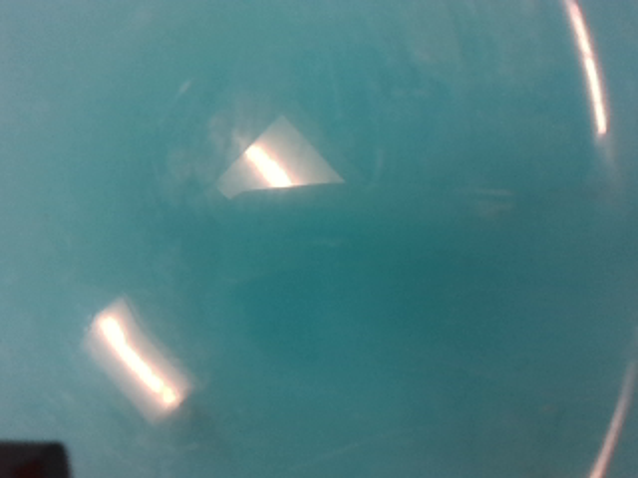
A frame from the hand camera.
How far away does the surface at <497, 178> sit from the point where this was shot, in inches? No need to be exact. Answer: 3 inches.
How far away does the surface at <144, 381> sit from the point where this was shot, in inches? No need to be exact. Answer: 4 inches.
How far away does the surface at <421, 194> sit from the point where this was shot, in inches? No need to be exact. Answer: 3 inches.
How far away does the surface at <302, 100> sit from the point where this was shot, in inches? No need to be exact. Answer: 3 inches.
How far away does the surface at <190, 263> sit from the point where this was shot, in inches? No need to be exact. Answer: 3 inches.
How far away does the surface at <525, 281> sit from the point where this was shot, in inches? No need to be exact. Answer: 3 inches.
